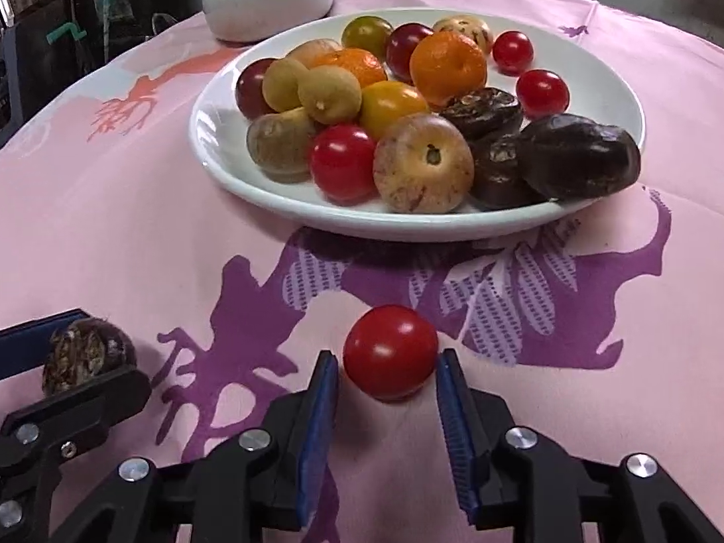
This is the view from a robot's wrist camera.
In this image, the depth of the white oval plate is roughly 217 millimeters.
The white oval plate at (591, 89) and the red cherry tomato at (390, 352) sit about 209 millimeters from each other.
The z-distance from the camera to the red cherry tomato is 116 millimeters.
